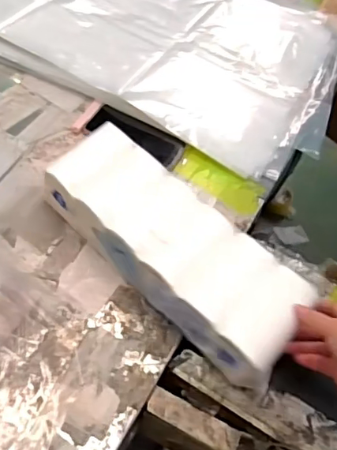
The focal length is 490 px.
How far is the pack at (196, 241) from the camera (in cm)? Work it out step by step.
Edge pixels: (51, 162), (284, 350)
True size: about 40.1 cm
Apparent size = sqrt((284 - 51)^2 + (350 - 162)^2) = 299 px
Distance from the camera = focal length * true size / apparent size = 490 * 40.1 / 299 = 65.7 cm
